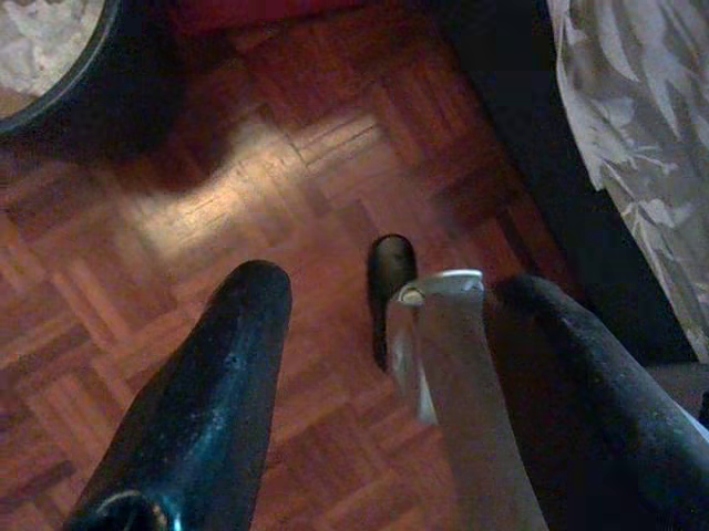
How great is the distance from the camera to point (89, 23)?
413 mm

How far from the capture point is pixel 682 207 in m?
0.382

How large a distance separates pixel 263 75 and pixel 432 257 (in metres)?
0.345

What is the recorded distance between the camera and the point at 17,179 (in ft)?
1.974

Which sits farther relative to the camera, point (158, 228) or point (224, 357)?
point (158, 228)

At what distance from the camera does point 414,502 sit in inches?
26.74

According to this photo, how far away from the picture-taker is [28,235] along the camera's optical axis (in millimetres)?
609

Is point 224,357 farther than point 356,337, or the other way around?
point 356,337

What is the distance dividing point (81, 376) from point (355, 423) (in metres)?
0.395

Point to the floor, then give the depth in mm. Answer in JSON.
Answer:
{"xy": [199, 188], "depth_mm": 619}

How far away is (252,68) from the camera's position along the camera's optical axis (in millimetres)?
605

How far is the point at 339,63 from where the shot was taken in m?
0.612

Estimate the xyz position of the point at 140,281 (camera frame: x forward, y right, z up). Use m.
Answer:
(0.624, -0.303, -0.017)

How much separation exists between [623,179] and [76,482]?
78.9cm

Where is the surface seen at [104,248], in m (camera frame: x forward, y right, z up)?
(0.618, -0.350, 0.029)

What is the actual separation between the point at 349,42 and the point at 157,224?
36.4 cm

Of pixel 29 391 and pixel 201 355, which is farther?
pixel 29 391

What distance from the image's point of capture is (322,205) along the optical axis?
0.633 meters
